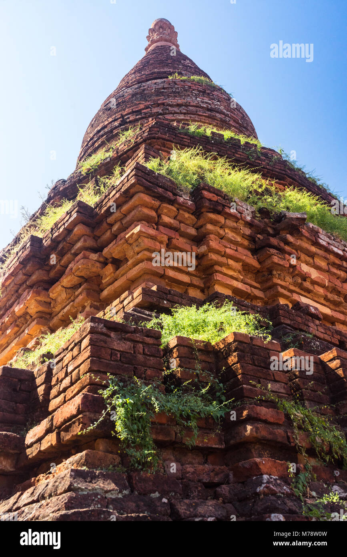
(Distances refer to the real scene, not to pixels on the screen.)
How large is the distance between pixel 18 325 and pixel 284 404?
13.8 ft

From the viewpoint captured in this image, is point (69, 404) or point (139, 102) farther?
point (139, 102)

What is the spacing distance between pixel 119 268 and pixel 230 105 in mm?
7212

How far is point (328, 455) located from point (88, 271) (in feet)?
10.5

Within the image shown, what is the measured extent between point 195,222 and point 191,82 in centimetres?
642

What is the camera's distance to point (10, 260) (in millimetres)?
6562

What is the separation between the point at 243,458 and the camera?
2.59 meters

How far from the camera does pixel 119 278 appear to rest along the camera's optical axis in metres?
4.72

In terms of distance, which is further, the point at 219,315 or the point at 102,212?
the point at 102,212

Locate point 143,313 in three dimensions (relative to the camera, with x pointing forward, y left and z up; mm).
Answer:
(3734, 254, -297)

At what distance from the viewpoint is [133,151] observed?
6.82m

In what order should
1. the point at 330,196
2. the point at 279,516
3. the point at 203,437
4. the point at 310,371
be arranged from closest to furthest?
1. the point at 279,516
2. the point at 203,437
3. the point at 310,371
4. the point at 330,196

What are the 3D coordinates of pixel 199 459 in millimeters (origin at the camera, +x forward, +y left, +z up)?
(2629, -153, -1075)

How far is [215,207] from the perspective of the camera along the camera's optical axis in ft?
16.7

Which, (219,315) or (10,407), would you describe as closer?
(10,407)

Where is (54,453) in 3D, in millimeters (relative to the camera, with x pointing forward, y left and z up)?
(2607, 703, -1033)

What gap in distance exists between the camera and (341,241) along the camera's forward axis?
6387 millimetres

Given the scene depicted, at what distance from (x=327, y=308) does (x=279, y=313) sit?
4.98 feet

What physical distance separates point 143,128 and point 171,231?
2920 millimetres

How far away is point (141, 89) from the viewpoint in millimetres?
9969

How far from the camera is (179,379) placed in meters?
2.87

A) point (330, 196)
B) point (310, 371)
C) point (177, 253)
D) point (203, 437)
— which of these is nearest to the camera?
point (203, 437)

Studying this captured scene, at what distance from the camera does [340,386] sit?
10.7 feet
